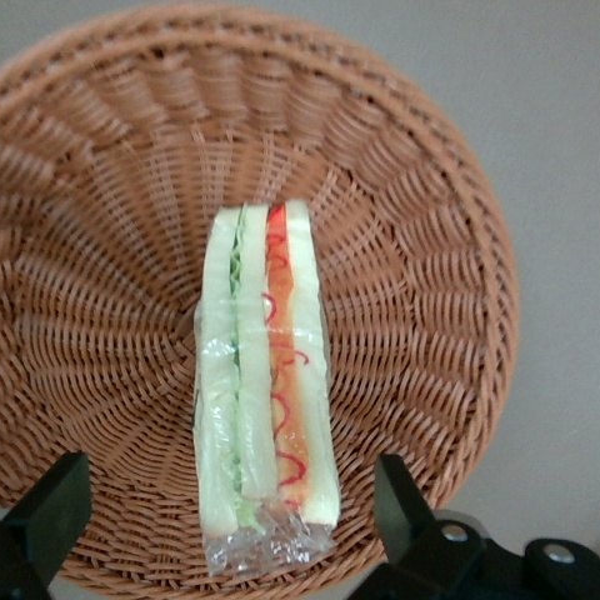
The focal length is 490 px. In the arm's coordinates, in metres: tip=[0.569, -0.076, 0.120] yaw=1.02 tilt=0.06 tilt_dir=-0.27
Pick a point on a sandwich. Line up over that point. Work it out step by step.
Sandwich: at (263, 394)
Spot straight below the gripper: (237, 442)
Error right in the image ≈ 0.009 m
Error up in the image ≈ 0.014 m
Image right, in the arm's axes = (cos(yaw), sin(yaw)) = (cos(1.02), sin(1.02)) = (0.523, 0.852)
Image up, in the arm's axes = (-sin(yaw), cos(yaw)) = (-0.852, 0.523)
Move = error right × image right + error up × image up = 0.009 × (0.523, 0.852) + 0.014 × (-0.852, 0.523) = (-0.007, 0.015) m
New position = tip + move = (0.569, -0.076) + (-0.007, 0.015) = (0.562, -0.061) m
Length of the move = √((-0.007)² + 0.015²) = 0.017 m
Lined up before moving (within 0.02 m)? 0.017 < 0.02, so yes
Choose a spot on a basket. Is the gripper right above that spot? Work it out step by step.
Basket: at (33, 301)
Spot straight below the gripper: (237, 442)
Error right in the image ≈ -0.114 m
Error up in the image ≈ 0.033 m
Image right, in the arm's axes = (cos(yaw), sin(yaw)) = (cos(1.02), sin(1.02)) = (0.523, 0.852)
Image up, in the arm's axes = (-sin(yaw), cos(yaw)) = (-0.852, 0.523)
Move = error right × image right + error up × image up = -0.114 × (0.523, 0.852) + 0.033 × (-0.852, 0.523) = (-0.088, -0.080) m
New position = tip + move = (0.569, -0.076) + (-0.088, -0.080) = (0.481, -0.156) m
Length of the move = √((-0.088)² + (-0.080)²) = 0.119 m
Lined up (within 0.02 m)? 0.119 ≥ 0.02, so no
